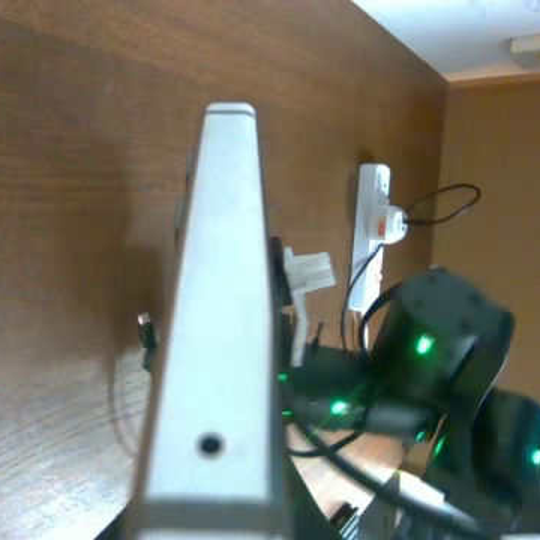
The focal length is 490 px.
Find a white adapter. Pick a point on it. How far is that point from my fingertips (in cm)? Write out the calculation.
Where the fingertips would meet: at (229, 443), depth: about 9.5 cm
White adapter: at (378, 218), depth: about 65.3 cm
Forward = object depth - fingertip depth = 65.3 - 9.5 = 55.8 cm
Right of the fingertips: about 19.4 cm
Down from the fingertips: about -10.4 cm
Total distance = sqrt(forward^2 + right^2 + down^2) = sqrt(55.8^2 + 19.4^2 + (-10.4)^2) = 60.0 cm
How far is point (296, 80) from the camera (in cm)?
51.3
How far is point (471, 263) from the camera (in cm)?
96.7
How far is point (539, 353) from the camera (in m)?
0.90
